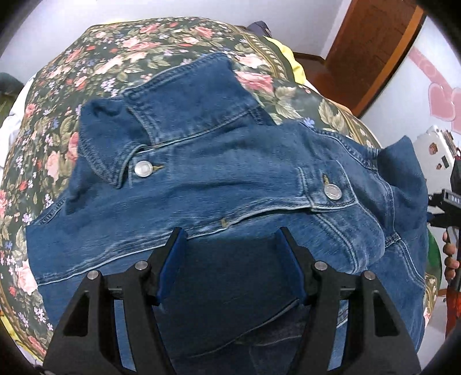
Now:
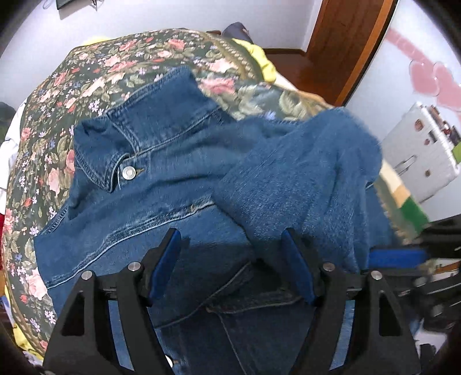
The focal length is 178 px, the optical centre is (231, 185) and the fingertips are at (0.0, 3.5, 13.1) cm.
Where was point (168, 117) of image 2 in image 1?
[199, 108]
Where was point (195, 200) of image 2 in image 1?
[228, 211]
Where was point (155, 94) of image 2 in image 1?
[185, 79]
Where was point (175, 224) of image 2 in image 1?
[201, 239]
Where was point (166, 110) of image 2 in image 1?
[197, 99]
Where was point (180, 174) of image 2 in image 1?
[210, 178]
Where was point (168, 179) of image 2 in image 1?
[195, 183]
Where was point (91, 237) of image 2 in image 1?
[91, 239]
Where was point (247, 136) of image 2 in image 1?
[290, 142]
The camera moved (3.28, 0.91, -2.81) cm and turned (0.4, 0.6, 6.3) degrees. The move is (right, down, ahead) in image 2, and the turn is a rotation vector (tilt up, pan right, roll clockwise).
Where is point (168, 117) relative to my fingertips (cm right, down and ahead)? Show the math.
Same point in image 1: (199, 108)
Lens distortion: too large to triangulate
Depth by eye ≈ 19.1 cm
Right of the camera ≈ -7.4 cm
Down from the camera ≈ -8.1 cm
From the fingertips = (right, down, depth) - fingertips = (-7.4, -8.1, 19.1) - (0.0, 3.5, 13.1) = (-7.4, -11.6, 6.0) cm
Between the fingers? no
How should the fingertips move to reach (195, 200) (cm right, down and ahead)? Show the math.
Same point in image 1: (228, 211)
Lens distortion: small
Without the rotation = (228, 211) rotated by (-0.4, -0.6, -6.3) degrees = (229, 213)
Shift in x = 229 - 195 = 34 px
Pixels from centre = 229 - 231 = -2 px
Depth = (focal length × move right - pixels from centre × move ahead) / shift = (178 × 3.28 - (-2) × (-2.81)) / 34 = (583.84 - 5.62) / 34 = 578.22 / 34 = 17.0 cm
Right of the camera = (x - centre x) × depth / focal length = (195 - 231) × 17.0 / 178 = -3.4 cm
Down from the camera = (y - centre y) × depth / focal length = (200 - 185) × 17.0 / 178 = 1.4 cm
From the fingertips = (right, down, depth) - fingertips = (-3.4, 1.4, 17.0) - (0.0, 3.5, 13.1) = (-3.4, -2.1, 3.9) cm
Between the fingers? no
